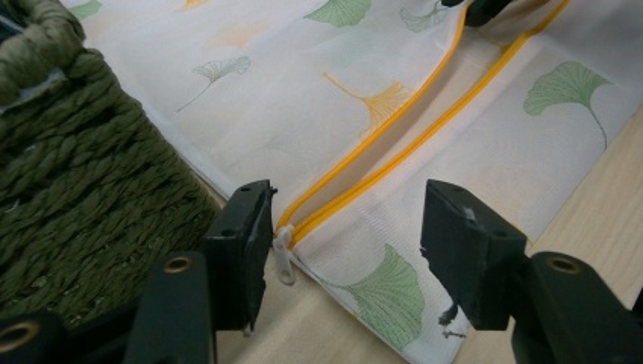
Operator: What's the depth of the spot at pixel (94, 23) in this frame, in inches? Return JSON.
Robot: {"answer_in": 11.4}
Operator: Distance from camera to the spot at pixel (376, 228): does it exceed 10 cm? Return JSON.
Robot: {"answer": true}
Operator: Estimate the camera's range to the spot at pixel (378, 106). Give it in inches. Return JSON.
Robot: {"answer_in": 8.4}
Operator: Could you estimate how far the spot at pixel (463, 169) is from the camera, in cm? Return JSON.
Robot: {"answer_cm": 18.4}
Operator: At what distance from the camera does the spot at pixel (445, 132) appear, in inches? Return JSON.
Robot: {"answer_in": 7.8}
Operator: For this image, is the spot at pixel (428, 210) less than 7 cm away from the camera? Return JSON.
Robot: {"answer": false}
